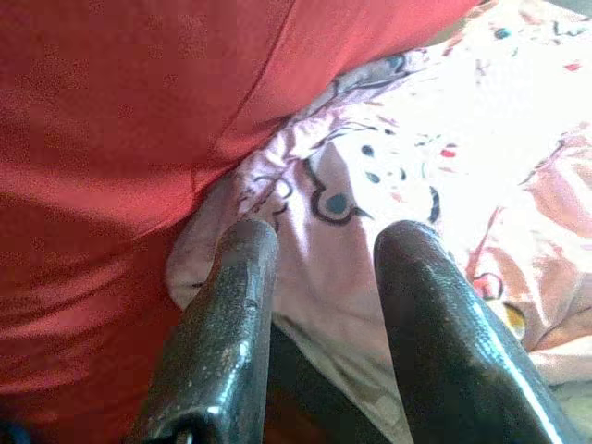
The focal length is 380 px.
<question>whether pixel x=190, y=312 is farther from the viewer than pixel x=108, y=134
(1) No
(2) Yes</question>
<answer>1</answer>
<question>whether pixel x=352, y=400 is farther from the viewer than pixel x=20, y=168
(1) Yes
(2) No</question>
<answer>1</answer>
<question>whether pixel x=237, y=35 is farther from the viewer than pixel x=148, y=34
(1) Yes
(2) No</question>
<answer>1</answer>
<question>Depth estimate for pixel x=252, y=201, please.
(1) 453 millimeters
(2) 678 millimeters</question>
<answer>1</answer>
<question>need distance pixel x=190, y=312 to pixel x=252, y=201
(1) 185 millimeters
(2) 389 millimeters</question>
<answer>2</answer>
